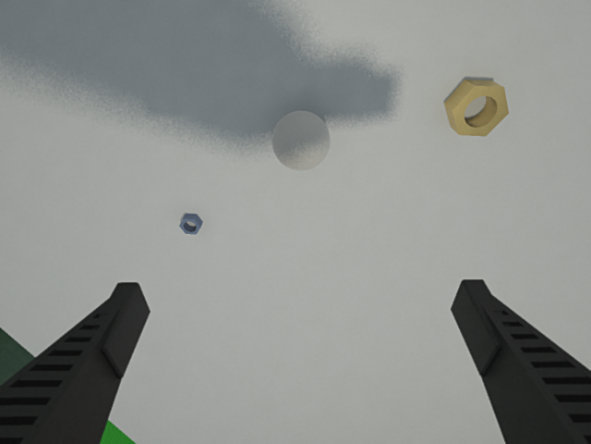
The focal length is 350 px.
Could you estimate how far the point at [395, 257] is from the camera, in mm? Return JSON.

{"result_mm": 320}

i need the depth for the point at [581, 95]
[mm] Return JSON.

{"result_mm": 234}

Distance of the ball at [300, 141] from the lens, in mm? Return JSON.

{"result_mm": 217}

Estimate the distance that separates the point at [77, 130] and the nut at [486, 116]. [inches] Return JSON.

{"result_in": 11.5}

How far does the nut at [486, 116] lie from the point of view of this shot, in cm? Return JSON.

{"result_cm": 23.5}

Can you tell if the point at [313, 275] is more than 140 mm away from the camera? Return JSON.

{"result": true}

